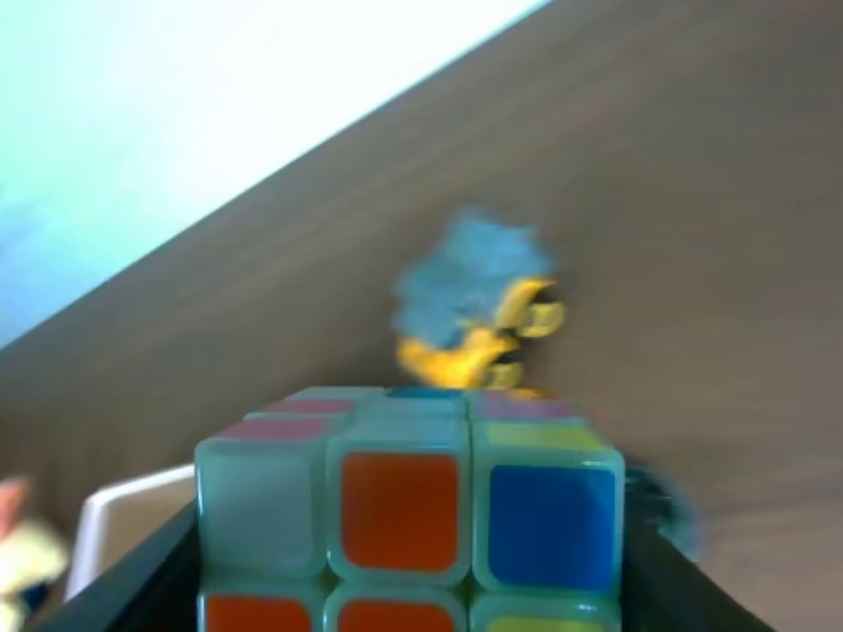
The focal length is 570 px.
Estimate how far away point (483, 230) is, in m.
0.322
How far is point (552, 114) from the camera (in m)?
0.409
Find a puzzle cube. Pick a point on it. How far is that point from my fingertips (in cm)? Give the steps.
Where the fingertips would meet: pixel (383, 523), depth ≈ 9.5 cm
Puzzle cube: pixel (548, 471), depth ≈ 7.0 cm
Forward = object depth - fingertip depth = 7.0 - 9.5 = -2.5 cm
Right of the fingertips ≈ 2.0 cm
Down from the fingertips ≈ -1.6 cm
Distance = sqrt(forward^2 + right^2 + down^2) = sqrt((-2.5)^2 + 2.0^2 + (-1.6)^2) = 3.6 cm
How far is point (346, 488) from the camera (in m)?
0.073
